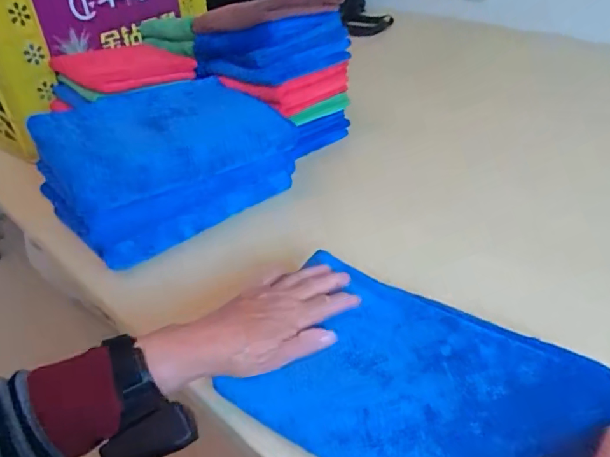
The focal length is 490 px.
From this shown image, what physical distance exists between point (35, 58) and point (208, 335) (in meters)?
0.649

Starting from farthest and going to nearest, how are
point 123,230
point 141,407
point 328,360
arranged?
point 123,230
point 328,360
point 141,407

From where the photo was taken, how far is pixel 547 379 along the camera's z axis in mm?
393

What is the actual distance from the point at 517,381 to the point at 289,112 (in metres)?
0.501

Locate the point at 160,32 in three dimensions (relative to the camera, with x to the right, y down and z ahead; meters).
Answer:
(-0.252, -0.342, 0.838)

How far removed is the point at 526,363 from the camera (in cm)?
40.5

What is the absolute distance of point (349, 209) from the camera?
88.2cm

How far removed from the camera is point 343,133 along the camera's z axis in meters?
0.850

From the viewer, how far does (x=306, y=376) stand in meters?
0.399

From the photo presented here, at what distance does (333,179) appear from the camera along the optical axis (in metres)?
0.852

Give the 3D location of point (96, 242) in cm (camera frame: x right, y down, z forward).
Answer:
(-24.2, 1.6, 55.1)

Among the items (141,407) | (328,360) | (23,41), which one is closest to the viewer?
(141,407)

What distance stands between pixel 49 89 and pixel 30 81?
0.100 feet

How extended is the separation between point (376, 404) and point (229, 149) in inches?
14.93

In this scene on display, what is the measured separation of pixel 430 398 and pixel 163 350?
0.215 metres

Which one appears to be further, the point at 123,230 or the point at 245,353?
the point at 123,230

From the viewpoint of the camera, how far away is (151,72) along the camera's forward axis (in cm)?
77.0

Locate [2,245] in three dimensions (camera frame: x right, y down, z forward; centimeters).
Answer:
(-131.5, 7.3, 205.0)

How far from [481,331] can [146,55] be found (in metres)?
0.694

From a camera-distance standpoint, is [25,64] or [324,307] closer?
[324,307]

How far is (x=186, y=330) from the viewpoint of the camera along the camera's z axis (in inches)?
15.49

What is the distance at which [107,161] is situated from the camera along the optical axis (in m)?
0.591

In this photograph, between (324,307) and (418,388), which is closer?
(418,388)
